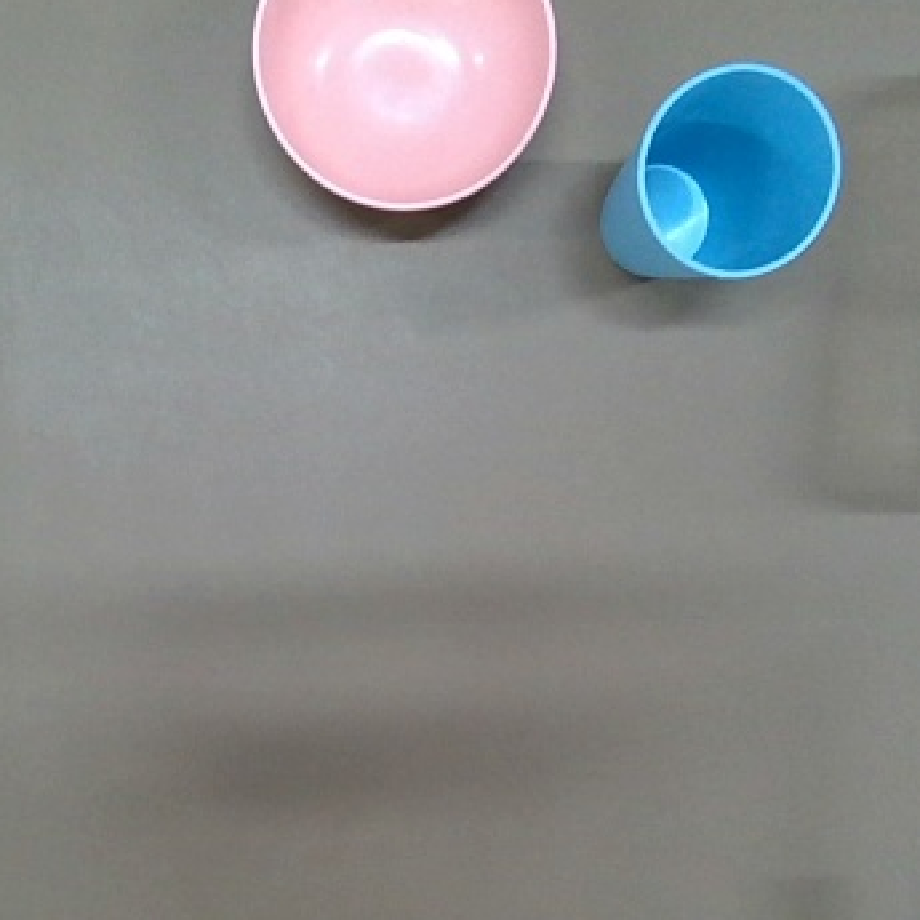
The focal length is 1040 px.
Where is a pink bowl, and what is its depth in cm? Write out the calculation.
Location: (406, 54)
Edges: (254, 76), (553, 76)
Size in pixels = 553 − 254 = 299 px
Actual size ≈ 13.5 cm
Distance from the camera = focal length × actual size ÷ size in pixels = 1040 × 13.5 ÷ 299 = 47.0 cm
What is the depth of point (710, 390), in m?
0.53
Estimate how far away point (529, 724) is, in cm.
56.0
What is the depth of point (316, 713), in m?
0.56
